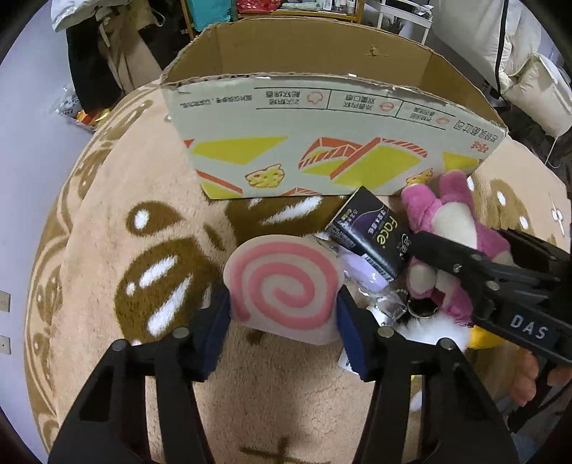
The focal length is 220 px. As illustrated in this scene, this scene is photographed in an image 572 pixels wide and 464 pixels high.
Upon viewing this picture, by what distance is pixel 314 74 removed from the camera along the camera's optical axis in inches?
3.05

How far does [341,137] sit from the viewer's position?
0.384 feet

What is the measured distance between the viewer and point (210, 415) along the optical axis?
12.0 centimetres

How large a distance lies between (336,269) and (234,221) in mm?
97

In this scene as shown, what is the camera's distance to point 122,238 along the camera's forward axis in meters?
0.167

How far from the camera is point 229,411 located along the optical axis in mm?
122

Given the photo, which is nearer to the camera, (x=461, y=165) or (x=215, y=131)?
(x=215, y=131)

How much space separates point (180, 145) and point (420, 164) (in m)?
0.229

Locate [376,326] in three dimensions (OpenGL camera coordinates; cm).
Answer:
(3.9, -3.9, -7.9)

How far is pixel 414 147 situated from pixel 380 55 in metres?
0.143

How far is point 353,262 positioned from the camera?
149mm

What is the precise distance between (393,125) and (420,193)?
7.5cm

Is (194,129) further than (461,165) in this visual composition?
No

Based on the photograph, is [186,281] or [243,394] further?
[186,281]

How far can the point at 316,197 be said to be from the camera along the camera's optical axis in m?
0.184

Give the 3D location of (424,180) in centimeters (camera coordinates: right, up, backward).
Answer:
(12.1, 4.5, -15.6)

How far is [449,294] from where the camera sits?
10.0 cm

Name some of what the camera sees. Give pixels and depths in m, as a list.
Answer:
- pink-swirl roll cushion [284, 287]: 0.111 m
- open cardboard box [321, 142]: 0.121 m
- fuzzy rug [107, 250]: 0.164 m
